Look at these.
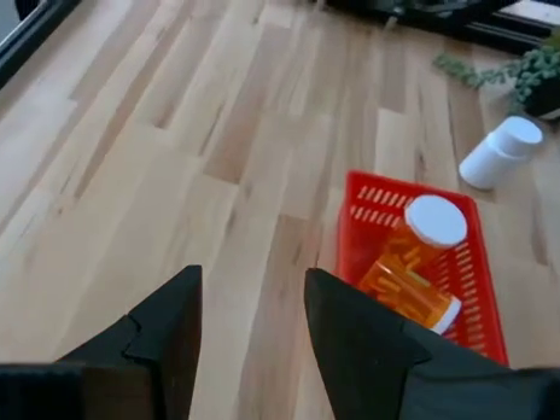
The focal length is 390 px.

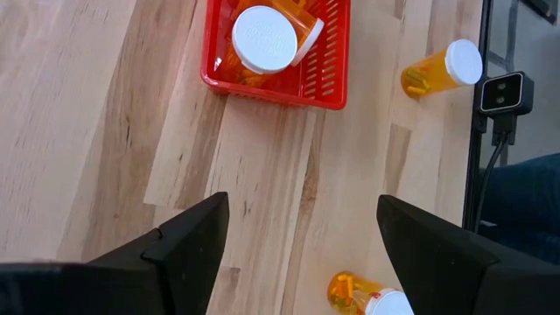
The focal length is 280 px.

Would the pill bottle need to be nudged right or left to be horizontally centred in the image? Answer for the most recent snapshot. Left.
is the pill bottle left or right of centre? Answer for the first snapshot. Right.
